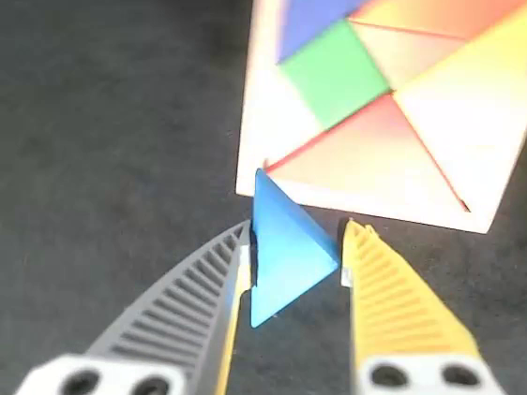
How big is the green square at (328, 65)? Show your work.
Physical span: about 3.6 cm
Edges: (312, 41), (357, 110)
Span in pixels = sqrt((357 - 312)^2 + (110 - 41)^2) = 82 px
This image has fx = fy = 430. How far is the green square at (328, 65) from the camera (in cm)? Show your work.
Distance = focal length * physical span / span in pixels = 430 * 3.6 / 82 = 18.9 cm
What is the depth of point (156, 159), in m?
0.218
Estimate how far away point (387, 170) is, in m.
0.199
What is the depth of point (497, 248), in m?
0.214
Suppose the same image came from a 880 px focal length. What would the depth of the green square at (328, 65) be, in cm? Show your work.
Distance = focal length * physical span / span in pixels = 880 * 3.6 / 82 = 38.6 cm
